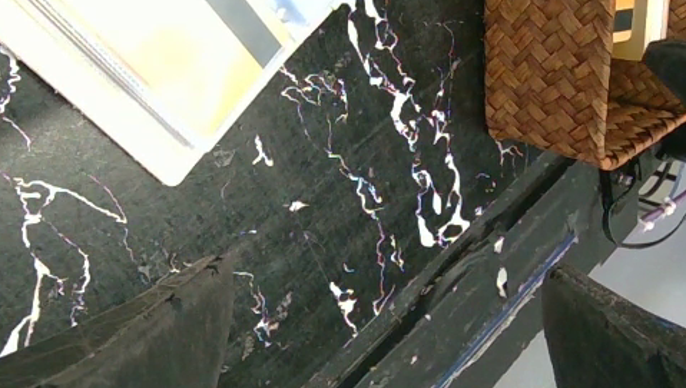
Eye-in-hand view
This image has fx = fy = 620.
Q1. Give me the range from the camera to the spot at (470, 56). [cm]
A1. 33.8 centimeters

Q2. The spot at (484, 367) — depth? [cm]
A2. 45.1 centimeters

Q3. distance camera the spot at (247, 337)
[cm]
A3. 29.9 centimeters

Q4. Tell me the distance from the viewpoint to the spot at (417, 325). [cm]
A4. 38.8 centimeters

